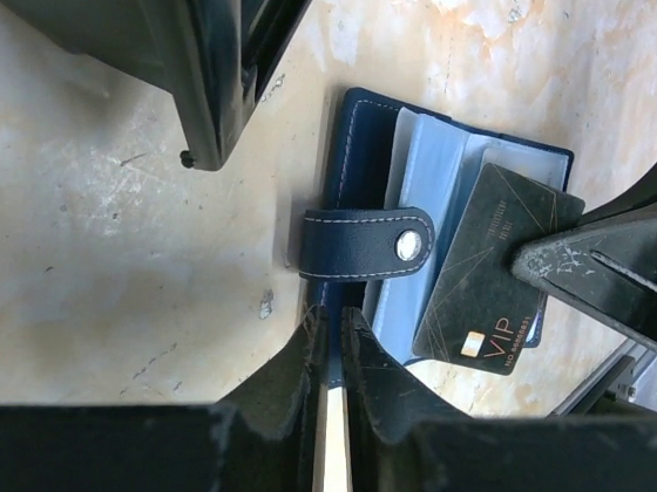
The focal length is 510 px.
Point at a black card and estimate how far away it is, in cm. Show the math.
Pixel: (480, 315)
Opposite edges: (461, 364), (535, 182)
Apparent span = √((535 - 461)² + (364 - 182)²) = 196 px
Real span ≈ 8.5 cm
Distance from the camera = focal length × real span / apparent span = 510 × 8.5 / 196 = 22.1 cm
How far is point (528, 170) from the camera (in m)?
0.23
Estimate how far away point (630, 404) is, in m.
0.46
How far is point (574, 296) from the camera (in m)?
0.22
